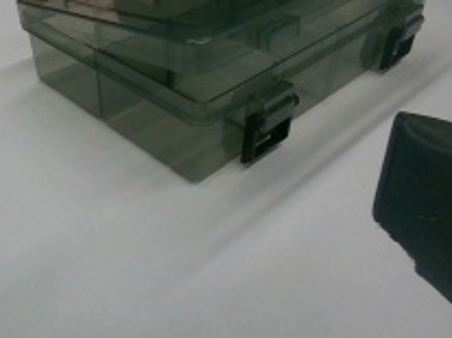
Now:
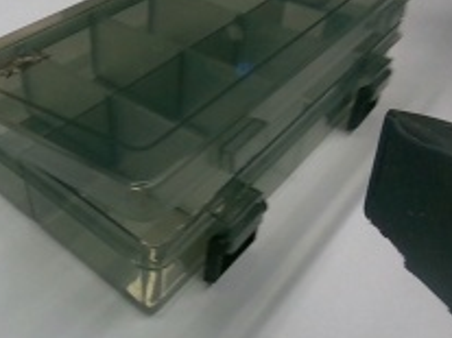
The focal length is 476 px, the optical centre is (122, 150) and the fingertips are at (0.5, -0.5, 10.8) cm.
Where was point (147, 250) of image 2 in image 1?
[197, 108]
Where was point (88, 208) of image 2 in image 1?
[150, 82]
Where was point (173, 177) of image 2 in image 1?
[220, 42]
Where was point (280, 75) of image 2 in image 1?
out of view
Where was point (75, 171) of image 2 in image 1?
[140, 42]
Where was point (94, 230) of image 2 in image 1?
[155, 100]
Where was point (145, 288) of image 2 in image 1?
[192, 153]
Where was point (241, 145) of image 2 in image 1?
[276, 29]
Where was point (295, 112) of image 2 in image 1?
[327, 30]
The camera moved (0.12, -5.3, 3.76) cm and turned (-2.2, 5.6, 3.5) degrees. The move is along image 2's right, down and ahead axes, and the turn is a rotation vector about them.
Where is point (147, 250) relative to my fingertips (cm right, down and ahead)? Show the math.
Same point in image 1: (197, 108)
Lens distortion: small
With the camera's turn undone = (197, 108) rotated by (2.2, -5.6, -3.5) degrees = (147, 87)
Parallax in y = 87 - 250 = -163 px
Pixels from centre = 87 - 150 = -63 px
Depth = (focal length * move down - pixels from centre * move ahead) / parallax = (476 * (-5.3) - (-63) * 3.76) / (-163) = (-2522.8 - (-236.88)) / (-163) = -2285.92 / (-163) = 14.0 cm
Right of the camera = (x - centre x) * depth / focal length = (147 - 122) * 14.0 / 476 = 0.7 cm
Down from the camera = (y - centre y) * depth / focal length = (250 - 150) * 14.0 / 476 = 2.9 cm
From the fingertips = (right, down, depth) - fingertips = (0.7, 2.9, 14.0) - (0.5, -0.5, 10.8) = (0.2, 3.4, 3.2) cm
Between the fingers? no
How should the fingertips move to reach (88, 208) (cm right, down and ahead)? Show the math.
Same point in image 1: (150, 82)
Lens distortion: small
With the camera's turn undone = (150, 82) rotated by (2.2, -5.6, -3.5) degrees = (99, 63)
Parallax in y = 63 - 208 = -145 px
Pixels from centre = 63 - 150 = -87 px
Depth = (focal length * move down - pixels from centre * move ahead) / parallax = (476 * (-5.3) - (-87) * 3.76) / (-145) = (-2522.8 - (-327.12)) / (-145) = -2195.68 / (-145) = 15.1 cm
Right of the camera = (x - centre x) * depth / focal length = (88 - 122) * 15.1 / 476 = -1.1 cm
Down from the camera = (y - centre y) * depth / focal length = (208 - 150) * 15.1 / 476 = 1.8 cm
From the fingertips = (right, down, depth) - fingertips = (-1.1, 1.8, 15.1) - (0.5, -0.5, 10.8) = (-1.6, 2.3, 4.3) cm
Between the fingers? no
